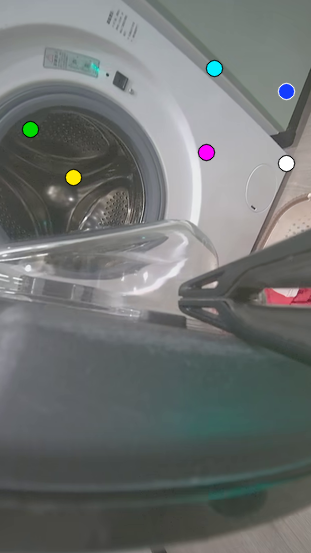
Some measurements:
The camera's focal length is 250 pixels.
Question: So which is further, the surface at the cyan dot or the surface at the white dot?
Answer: The surface at the white dot

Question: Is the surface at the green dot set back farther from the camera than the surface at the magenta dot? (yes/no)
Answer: No

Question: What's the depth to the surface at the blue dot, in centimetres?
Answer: About 58.4 cm

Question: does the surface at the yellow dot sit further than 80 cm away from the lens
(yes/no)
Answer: No

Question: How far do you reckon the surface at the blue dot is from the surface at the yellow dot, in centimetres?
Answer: About 53.9 cm

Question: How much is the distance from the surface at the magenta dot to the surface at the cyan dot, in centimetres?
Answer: About 15.7 cm

